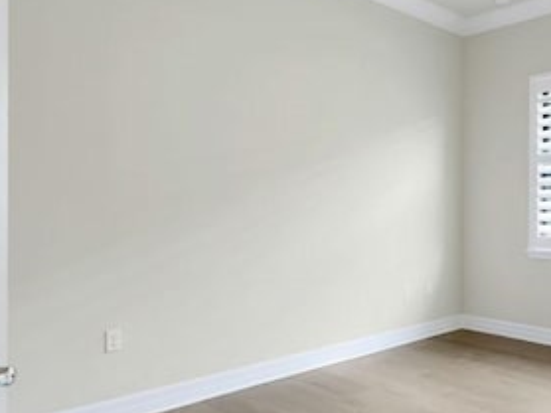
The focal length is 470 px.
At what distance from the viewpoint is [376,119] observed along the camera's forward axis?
3.75 metres

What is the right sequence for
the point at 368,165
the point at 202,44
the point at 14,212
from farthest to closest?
the point at 368,165 → the point at 202,44 → the point at 14,212

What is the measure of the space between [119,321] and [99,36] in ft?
4.83

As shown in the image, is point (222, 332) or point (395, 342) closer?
point (222, 332)

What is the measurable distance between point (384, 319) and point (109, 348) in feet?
6.52

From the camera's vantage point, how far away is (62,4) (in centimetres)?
266

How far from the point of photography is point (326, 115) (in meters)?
3.49

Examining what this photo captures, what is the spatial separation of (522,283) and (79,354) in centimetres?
323

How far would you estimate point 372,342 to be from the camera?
3.68 m

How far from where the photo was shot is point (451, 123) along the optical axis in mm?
4230

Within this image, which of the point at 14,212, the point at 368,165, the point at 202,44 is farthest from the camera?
the point at 368,165

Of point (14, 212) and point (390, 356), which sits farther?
point (390, 356)

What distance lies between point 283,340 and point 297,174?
1.13 m

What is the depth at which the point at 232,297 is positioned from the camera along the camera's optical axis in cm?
311

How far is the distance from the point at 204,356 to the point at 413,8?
10.4 feet

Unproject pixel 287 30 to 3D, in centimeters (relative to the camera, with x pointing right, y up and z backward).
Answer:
(13, 120, -331)

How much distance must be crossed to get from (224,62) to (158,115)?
536mm

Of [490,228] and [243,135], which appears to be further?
[490,228]

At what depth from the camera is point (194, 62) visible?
2992 millimetres

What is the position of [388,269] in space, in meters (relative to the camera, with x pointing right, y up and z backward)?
(0.97, -0.52, -3.81)

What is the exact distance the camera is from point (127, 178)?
2828 mm

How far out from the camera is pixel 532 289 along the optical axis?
11.9 ft

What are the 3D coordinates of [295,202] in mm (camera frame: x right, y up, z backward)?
(186, 29, -3353)
